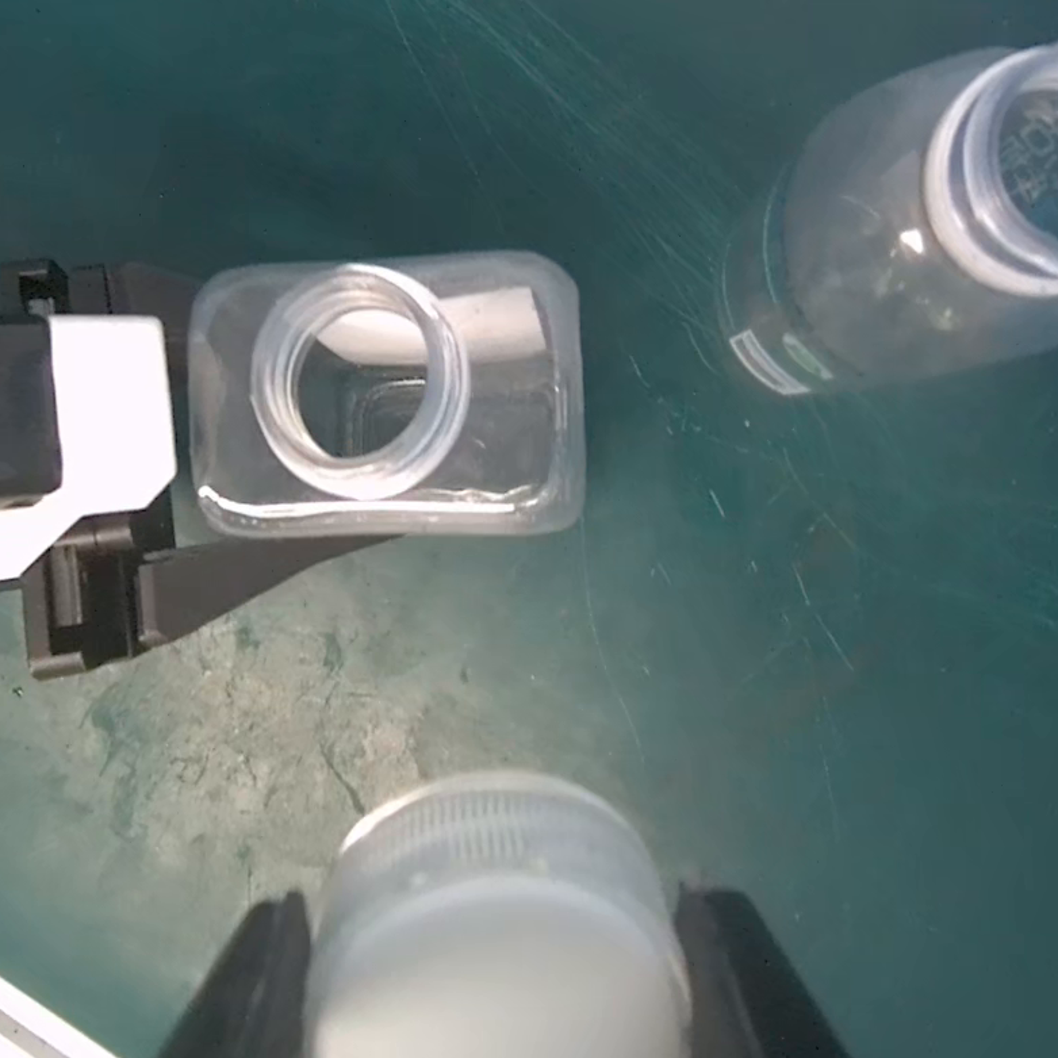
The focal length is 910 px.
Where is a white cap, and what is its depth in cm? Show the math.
Pixel: (502, 972)
Endpoints: (309, 1004), (686, 1004)
Span in pixels = 686 − 309 = 377 px
Physical span ≈ 3.5 cm
Distance from the camera = focal length × physical span ÷ span in pixels = 910 × 3.5 ÷ 377 = 8.4 cm
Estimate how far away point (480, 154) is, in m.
0.329
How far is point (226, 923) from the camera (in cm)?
33.1
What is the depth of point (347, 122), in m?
0.334
